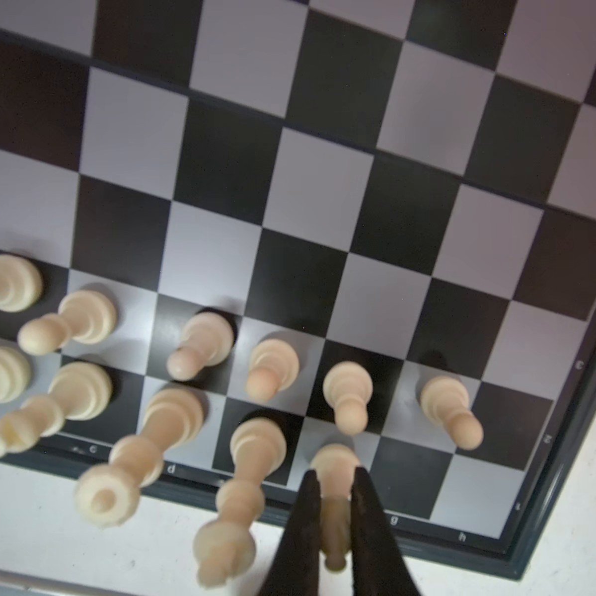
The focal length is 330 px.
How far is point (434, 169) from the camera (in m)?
0.100
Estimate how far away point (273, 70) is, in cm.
9.4
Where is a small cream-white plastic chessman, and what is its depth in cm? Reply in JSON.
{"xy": [110, 485], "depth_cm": 7.3}
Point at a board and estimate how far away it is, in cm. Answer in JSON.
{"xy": [374, 179], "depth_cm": 10.0}
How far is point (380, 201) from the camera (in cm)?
10.1
